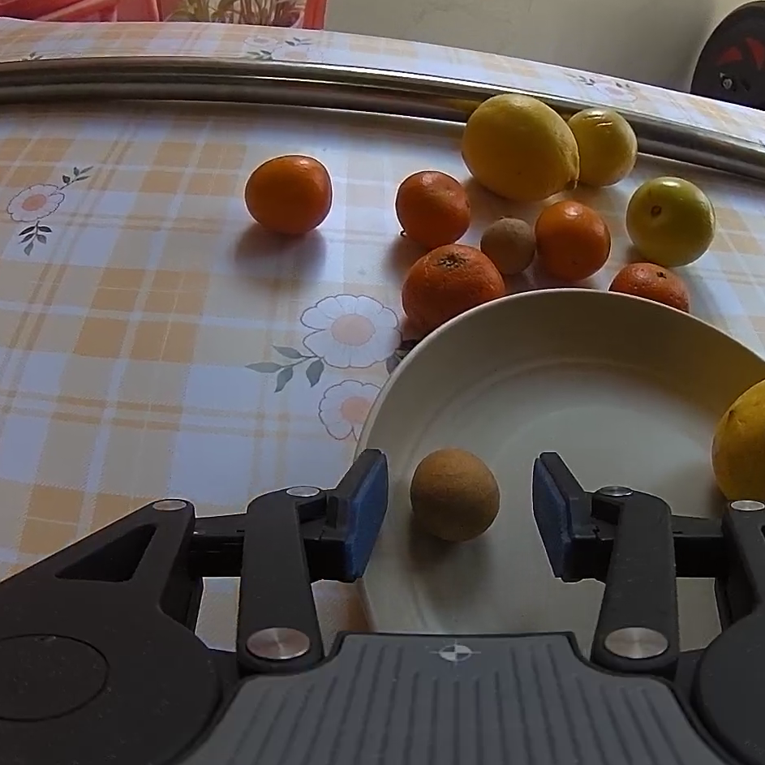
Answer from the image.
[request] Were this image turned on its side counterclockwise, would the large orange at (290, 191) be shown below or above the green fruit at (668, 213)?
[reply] below
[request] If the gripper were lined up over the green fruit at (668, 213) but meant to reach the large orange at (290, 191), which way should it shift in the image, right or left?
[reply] left
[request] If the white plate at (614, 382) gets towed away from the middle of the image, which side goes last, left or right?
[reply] left
